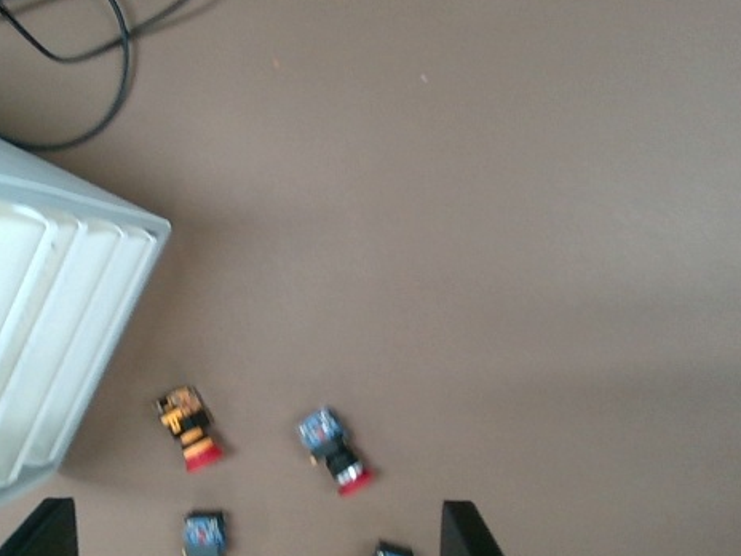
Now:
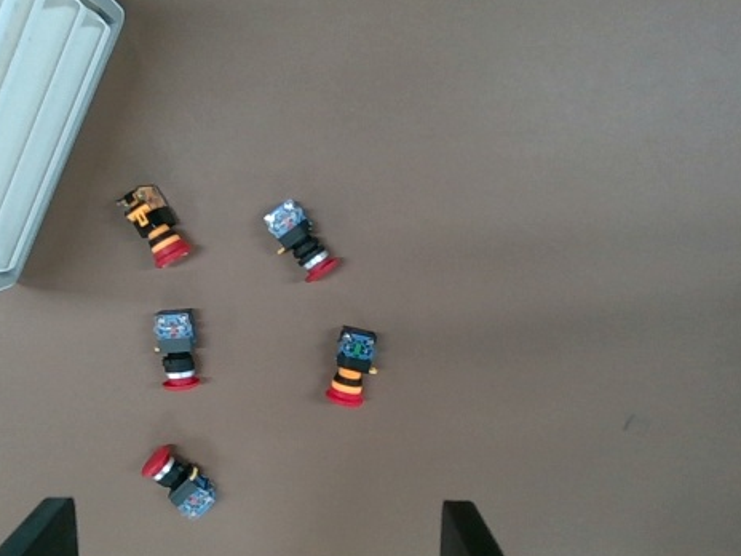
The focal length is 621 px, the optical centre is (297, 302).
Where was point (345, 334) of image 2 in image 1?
[380, 553]
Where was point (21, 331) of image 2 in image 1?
hidden
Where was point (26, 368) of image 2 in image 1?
out of view
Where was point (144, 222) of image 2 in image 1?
[176, 429]
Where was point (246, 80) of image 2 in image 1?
[285, 286]
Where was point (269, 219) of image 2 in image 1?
[301, 430]
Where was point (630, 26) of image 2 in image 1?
[692, 237]
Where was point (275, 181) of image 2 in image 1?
[312, 385]
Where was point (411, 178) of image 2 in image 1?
[453, 388]
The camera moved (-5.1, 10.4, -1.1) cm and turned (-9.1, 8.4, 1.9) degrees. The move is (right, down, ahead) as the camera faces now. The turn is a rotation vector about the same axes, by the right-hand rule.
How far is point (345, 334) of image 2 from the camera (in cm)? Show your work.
In image 1: (380, 553)
Lens distortion: small
Corrected for the turn = (380, 553) rotated by (9.1, -8.4, -1.9) degrees = (293, 441)
Disparity in y = 441 - 334 = 107 px
Pixels from centre = 441 - 302 = 139 px
Depth = (focal length * move down - pixels from centre * move ahead) / disparity = (621 * 10.4 - 139 * (-1.1)) / 107 = (6458.4 - (-152.9)) / 107 = 6611.3 / 107 = 61.8 cm
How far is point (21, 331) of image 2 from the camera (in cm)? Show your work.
In image 1: hidden, so can't triangulate
Estimated depth: about 63.5 cm
